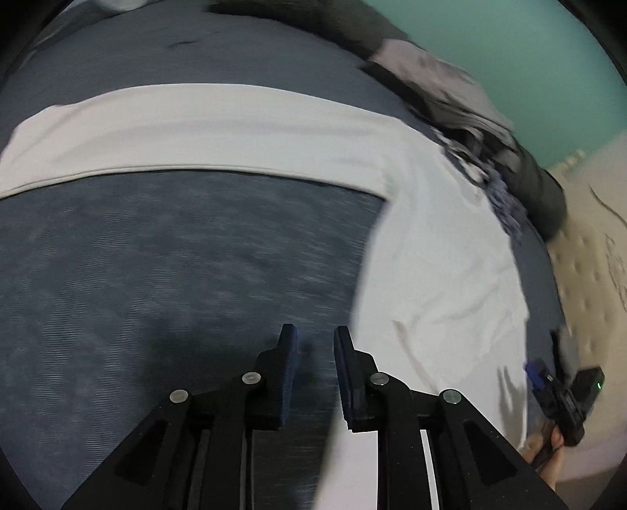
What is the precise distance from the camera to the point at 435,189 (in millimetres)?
338

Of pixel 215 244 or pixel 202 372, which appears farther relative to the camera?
pixel 215 244

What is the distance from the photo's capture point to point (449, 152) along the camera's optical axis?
51.2cm

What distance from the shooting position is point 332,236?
0.661 ft

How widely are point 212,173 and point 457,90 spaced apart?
648 millimetres

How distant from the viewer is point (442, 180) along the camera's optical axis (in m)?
0.373

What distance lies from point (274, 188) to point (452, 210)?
0.303 meters

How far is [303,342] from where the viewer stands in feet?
0.519

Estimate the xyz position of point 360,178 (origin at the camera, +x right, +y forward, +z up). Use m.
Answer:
(0.050, 0.247, 0.097)

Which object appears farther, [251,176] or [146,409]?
[251,176]

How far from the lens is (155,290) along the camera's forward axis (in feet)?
0.402

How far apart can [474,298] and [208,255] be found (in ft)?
1.077

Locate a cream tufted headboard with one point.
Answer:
(588, 255)

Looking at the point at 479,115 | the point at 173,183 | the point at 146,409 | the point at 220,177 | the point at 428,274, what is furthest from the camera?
the point at 479,115

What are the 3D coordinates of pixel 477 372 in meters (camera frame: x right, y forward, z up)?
(0.220, 0.247, -0.141)

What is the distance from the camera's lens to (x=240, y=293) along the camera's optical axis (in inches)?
5.88

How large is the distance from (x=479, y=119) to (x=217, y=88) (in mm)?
626

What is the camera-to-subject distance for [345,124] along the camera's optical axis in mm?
285
